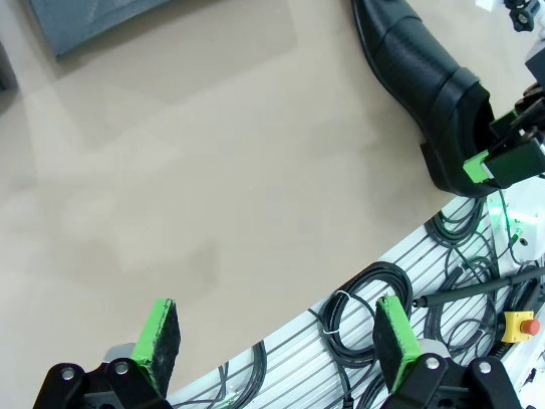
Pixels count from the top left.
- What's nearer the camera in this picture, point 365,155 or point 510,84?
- Checking point 365,155 against point 510,84, the one with less depth is point 365,155.
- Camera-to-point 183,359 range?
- The distance between the lens and point 183,359 is 0.322 meters.
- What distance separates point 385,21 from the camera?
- The distance from the camera to point 385,21 is 0.312 meters.
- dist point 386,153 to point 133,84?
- A straight line from point 386,153 to point 133,84 would be 0.263 meters long.
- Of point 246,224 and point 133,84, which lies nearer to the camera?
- Of point 246,224 and point 133,84, nearest the camera position is point 133,84.
